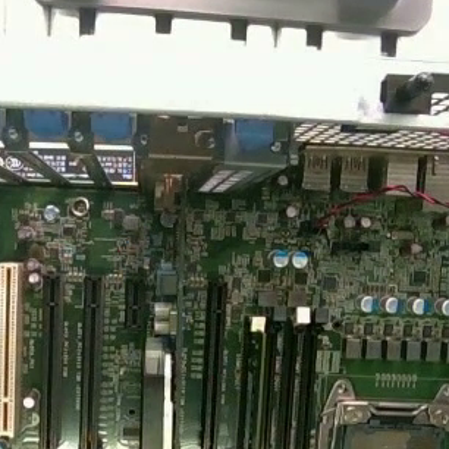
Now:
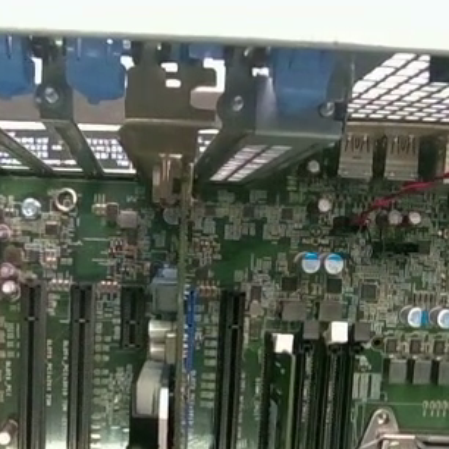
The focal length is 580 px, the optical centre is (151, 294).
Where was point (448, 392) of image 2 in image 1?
[396, 366]
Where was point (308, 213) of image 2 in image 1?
[280, 218]
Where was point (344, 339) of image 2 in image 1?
[307, 321]
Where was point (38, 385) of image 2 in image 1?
[57, 359]
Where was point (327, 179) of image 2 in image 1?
[295, 190]
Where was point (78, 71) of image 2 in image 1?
[99, 122]
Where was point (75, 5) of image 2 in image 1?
[102, 92]
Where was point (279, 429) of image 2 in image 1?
[255, 395]
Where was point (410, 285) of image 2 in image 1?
[364, 277]
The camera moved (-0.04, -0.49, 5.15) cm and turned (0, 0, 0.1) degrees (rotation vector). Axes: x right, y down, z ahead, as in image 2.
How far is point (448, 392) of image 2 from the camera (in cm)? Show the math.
Same point in image 1: (396, 366)
Lens distortion: small
Corrected for the turn = (396, 366) rotated by (0, 0, -0.1) degrees = (396, 366)
Parallax in x = 396 - 448 = -52 px
Pixels from centre = 396 - 151 = 245 px
Depth = (focal length · move right - pixels from centre · move ahead) / parallax = (580 · (-0.04) - 245 · 5.15) / (-52) = (-23.2 - 1261.75) / (-52) = -1284.95 / (-52) = 24.7 cm
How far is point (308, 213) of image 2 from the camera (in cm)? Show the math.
Same point in image 1: (280, 218)
Lens distortion: small
Corrected for the turn = (280, 218) rotated by (0, 0, -0.1) degrees = (280, 218)
Parallax in x = 280 - 308 = -28 px
Pixels from centre = 280 - 151 = 129 px
Depth = (focal length · move right - pixels from centre · move ahead) / parallax = (580 · (-0.04) - 129 · 5.15) / (-28) = (-23.2 - 664.35) / (-28) = -687.55 / (-28) = 24.6 cm
